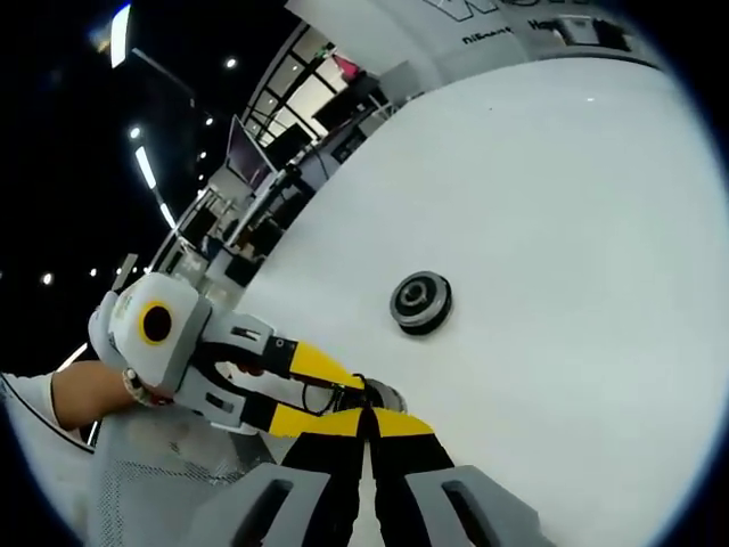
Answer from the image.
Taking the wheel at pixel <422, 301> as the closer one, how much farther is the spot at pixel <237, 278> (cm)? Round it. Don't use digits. three hundred eight centimetres
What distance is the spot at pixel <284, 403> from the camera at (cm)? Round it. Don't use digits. thirteen centimetres
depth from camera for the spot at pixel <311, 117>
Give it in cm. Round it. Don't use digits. two hundred eighty-two centimetres
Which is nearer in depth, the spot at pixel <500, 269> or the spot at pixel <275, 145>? the spot at pixel <500, 269>
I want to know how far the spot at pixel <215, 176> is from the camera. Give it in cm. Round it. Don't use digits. three hundred eighty-four centimetres
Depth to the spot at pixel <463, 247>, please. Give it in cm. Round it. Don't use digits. eighteen centimetres
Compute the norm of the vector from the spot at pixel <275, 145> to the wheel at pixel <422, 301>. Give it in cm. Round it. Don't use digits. two hundred sixty-six centimetres
